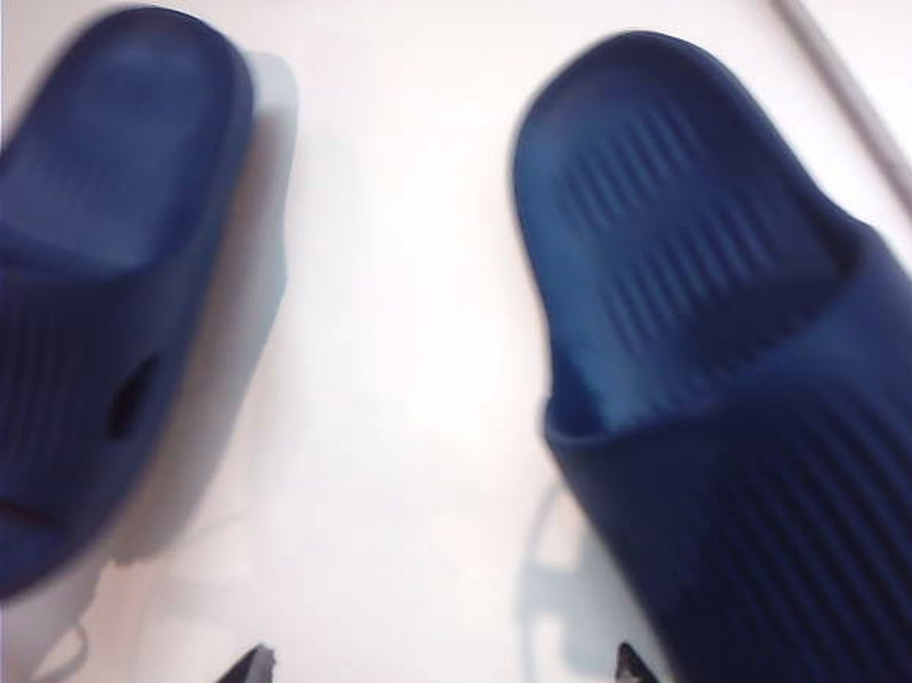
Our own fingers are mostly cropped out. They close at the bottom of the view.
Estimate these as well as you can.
left or right to line up w/ the slipper at pixel column 775, row 439?
Confirmed: right.
What's the remaining forward stroke to the slipper at pixel column 775, row 439 in millimeters? Roughly is fine.
61 mm along the approach axis.
